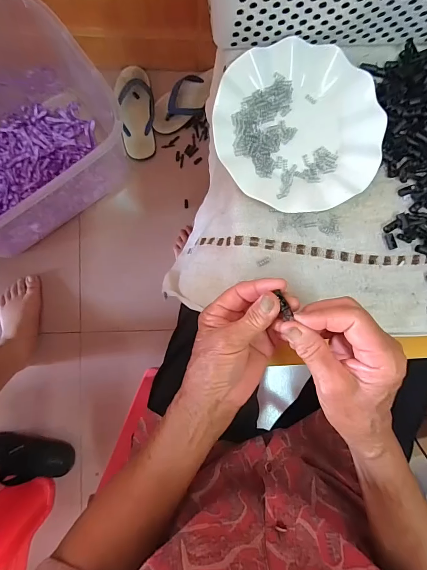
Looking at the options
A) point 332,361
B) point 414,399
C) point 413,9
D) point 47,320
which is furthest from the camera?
point 47,320

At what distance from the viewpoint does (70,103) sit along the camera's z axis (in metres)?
0.829

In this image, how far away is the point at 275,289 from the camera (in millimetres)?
283

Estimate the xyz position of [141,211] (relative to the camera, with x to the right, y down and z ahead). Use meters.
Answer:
(-0.189, -0.193, 0.860)

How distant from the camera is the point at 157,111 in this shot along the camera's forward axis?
83.1 centimetres

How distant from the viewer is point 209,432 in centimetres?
29.7

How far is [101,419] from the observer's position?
839mm

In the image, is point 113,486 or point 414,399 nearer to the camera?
point 113,486

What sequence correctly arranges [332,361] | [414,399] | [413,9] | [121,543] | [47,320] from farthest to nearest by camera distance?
[47,320]
[414,399]
[413,9]
[121,543]
[332,361]

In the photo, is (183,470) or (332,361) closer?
(332,361)

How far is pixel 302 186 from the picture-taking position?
14.20 inches

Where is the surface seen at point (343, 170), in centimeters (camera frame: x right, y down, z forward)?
(14.3, -12.7, 36.2)

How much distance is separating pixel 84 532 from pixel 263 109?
17.95 inches

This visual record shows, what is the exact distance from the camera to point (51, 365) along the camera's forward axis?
32.24 inches

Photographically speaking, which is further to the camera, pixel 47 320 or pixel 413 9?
pixel 47 320

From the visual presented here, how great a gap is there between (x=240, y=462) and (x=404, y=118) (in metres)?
0.423

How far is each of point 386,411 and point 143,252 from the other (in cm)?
72.7

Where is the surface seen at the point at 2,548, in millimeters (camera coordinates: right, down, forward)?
(-410, 512, 635)

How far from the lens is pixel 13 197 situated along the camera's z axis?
75.5 centimetres

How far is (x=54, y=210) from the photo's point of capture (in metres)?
0.789

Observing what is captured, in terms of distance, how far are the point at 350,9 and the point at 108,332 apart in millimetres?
783

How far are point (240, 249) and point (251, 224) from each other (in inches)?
1.23

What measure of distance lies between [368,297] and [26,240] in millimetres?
771
